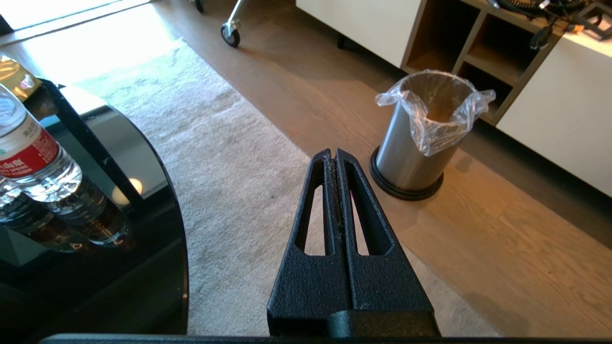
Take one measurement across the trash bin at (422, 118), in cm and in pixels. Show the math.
Physical size ~ 36.3 cm
Edge pixels: (380, 186), (450, 74)
Apparent size = sqrt((450 - 380)**2 + (186 - 74)**2) = 132 px
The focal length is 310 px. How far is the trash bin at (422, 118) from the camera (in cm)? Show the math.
Depth = focal length * physical size / apparent size = 310 * 36.3 / 132 = 85.2 cm
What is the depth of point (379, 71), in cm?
130.7
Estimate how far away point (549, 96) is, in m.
0.801
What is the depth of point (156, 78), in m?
1.251
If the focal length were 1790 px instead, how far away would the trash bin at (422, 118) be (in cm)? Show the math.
Depth = focal length * physical size / apparent size = 1790 * 36.3 / 132 = 492.2 cm
